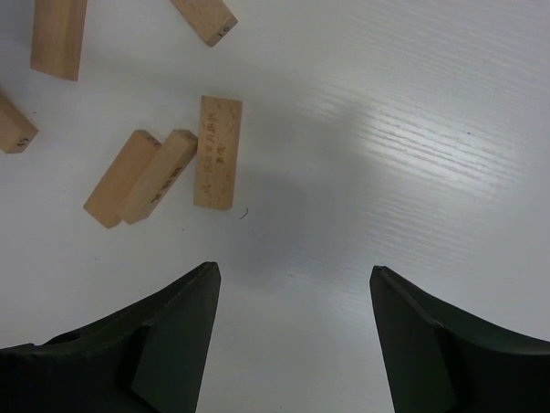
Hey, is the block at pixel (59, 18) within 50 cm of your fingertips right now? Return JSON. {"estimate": true}
